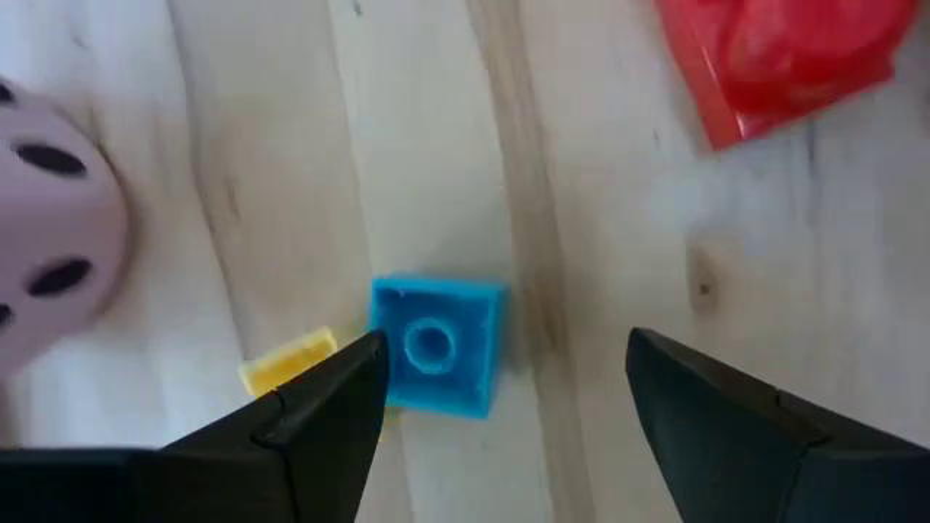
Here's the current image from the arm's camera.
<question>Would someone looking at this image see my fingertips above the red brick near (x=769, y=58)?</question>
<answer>No.</answer>
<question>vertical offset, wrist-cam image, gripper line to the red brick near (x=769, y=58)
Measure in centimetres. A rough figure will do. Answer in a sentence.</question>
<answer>According to the wrist camera, the red brick near (x=769, y=58) sits relative to the claw's center line at 6 cm up.</answer>
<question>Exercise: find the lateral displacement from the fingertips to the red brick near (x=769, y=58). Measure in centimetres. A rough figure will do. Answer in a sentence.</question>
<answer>The horizontal offset in the image from the tool tip to the red brick near (x=769, y=58) is 5 cm to the right.</answer>
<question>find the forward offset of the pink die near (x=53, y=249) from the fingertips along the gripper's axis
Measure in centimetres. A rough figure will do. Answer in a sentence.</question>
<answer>The along-axis distance from the fingertips to the pink die near (x=53, y=249) works out to 3 cm.</answer>
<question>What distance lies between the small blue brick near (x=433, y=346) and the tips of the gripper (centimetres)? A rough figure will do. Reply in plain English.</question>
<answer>Straight-line range from the fingertips to the small blue brick near (x=433, y=346): 2 cm.</answer>
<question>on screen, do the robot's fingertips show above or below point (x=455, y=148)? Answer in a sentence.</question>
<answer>In the image, the robot's fingertips are below point (x=455, y=148).</answer>
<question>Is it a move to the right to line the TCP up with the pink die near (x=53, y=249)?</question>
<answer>No</answer>
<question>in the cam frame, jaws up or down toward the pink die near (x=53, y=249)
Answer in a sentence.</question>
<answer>Pointing the TCP at the pink die near (x=53, y=249) means moving it in the image up.</answer>
